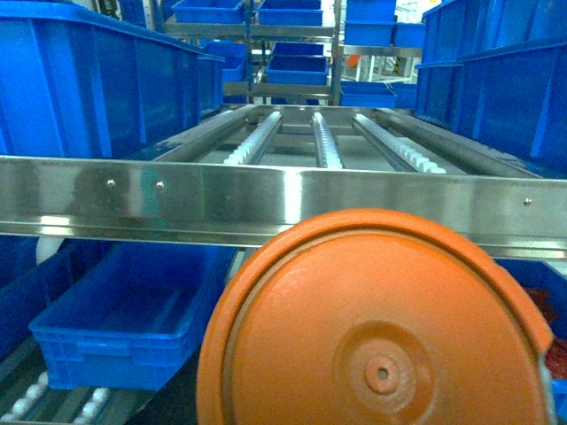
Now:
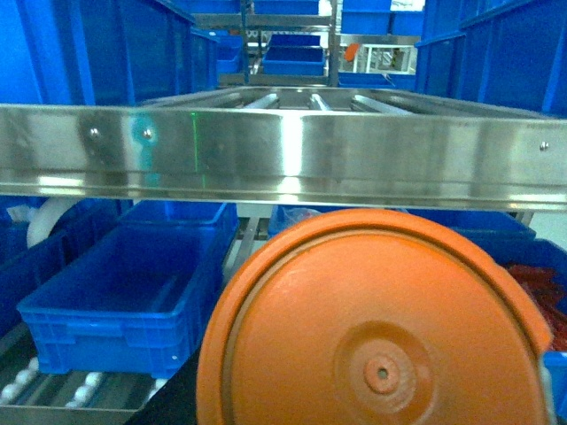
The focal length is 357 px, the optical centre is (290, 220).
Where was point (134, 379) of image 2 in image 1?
[139, 395]
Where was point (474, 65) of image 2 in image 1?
[471, 98]
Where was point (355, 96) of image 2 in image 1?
[357, 116]
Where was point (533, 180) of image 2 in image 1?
[519, 229]
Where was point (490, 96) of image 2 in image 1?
[484, 127]
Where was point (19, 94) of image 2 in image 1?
[40, 145]
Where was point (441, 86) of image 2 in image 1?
[440, 106]
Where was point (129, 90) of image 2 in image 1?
[141, 131]
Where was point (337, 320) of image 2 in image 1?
moved
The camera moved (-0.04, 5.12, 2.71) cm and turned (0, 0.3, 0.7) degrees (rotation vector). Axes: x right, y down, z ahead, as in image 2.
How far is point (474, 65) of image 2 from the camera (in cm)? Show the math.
Match in image 1: (471, 98)
Lens distortion: small
Corrected for the turn = (471, 98) rotated by (0, -0.3, -0.7) degrees = (467, 96)
Disparity in y = 96 - 65 = 31 px
Pixels from centre = 96 - 220 = -124 px
Depth = (focal length * move down - pixels from centre * move ahead) / disparity = (357 * 5.12 - (-124) * 2.71) / 31 = (1827.84 - (-336.04)) / 31 = 2163.88 / 31 = 69.8 cm
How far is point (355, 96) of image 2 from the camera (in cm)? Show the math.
Match in image 1: (357, 116)
Lens distortion: small
Corrected for the turn = (357, 116) rotated by (0, -0.3, -0.7) degrees = (354, 115)
Disparity in y = 115 - 96 = 19 px
Pixels from centre = 115 - 220 = -105 px
Depth = (focal length * move down - pixels from centre * move ahead) / disparity = (357 * 5.12 - (-105) * 2.71) / 19 = (1827.84 - (-284.55)) / 19 = 2112.39 / 19 = 111.2 cm
